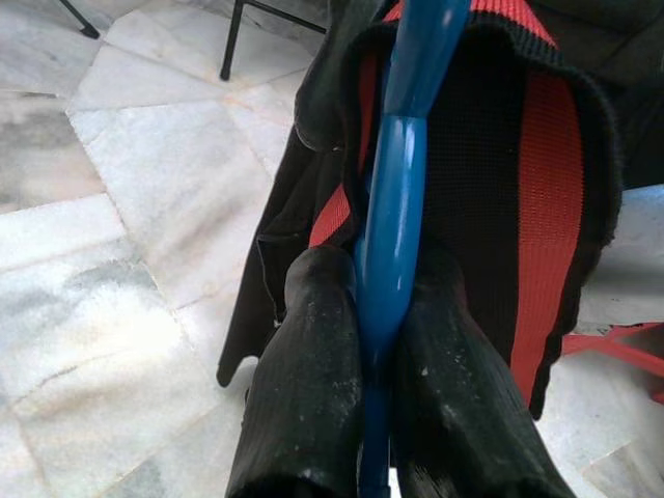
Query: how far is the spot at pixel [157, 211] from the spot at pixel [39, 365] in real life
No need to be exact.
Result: Roughly 34 cm
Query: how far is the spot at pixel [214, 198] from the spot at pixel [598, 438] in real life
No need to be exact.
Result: Roughly 93 cm
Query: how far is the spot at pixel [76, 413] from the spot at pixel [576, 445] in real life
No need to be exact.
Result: Roughly 92 cm
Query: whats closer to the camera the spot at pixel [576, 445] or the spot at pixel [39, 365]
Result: The spot at pixel [39, 365]
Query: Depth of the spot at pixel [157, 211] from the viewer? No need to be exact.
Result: Roughly 84 cm
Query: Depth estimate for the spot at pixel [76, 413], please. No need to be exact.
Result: Roughly 66 cm
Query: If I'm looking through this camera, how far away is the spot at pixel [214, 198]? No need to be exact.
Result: Roughly 88 cm
